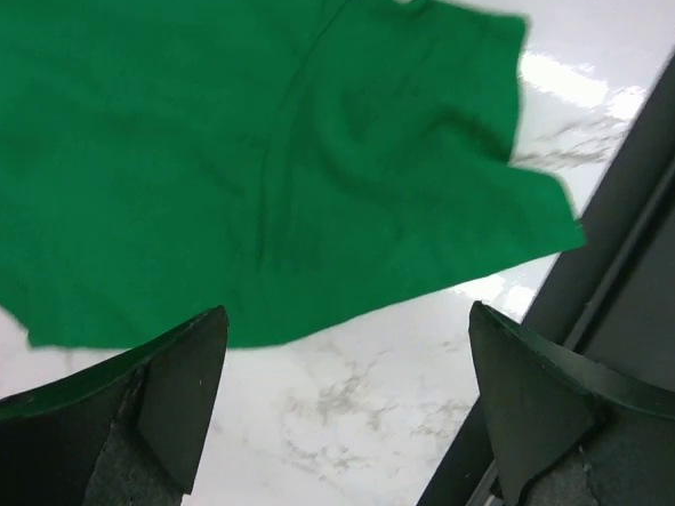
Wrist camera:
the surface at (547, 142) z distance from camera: 8.9 in
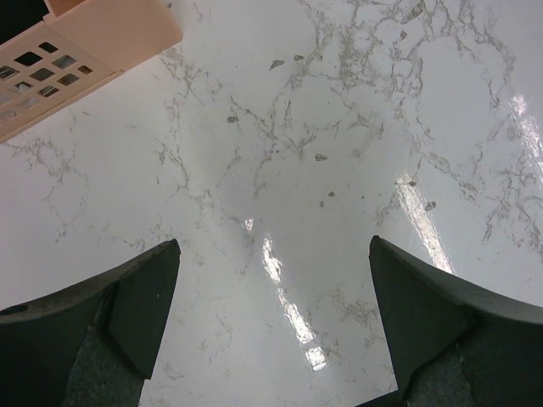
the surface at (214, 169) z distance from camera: 11.8 in
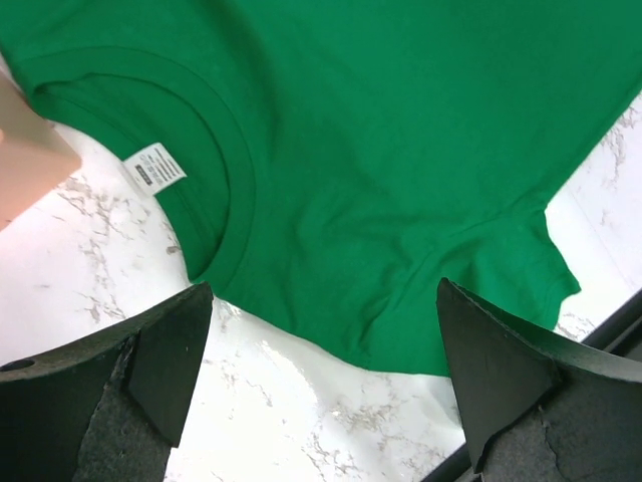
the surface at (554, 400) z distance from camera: 2.9 in
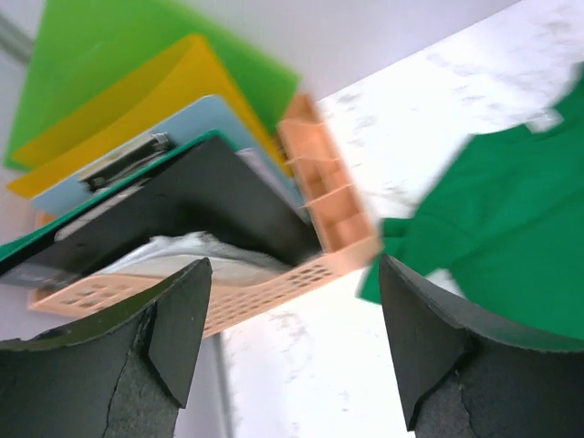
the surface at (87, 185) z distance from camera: 12.9 in
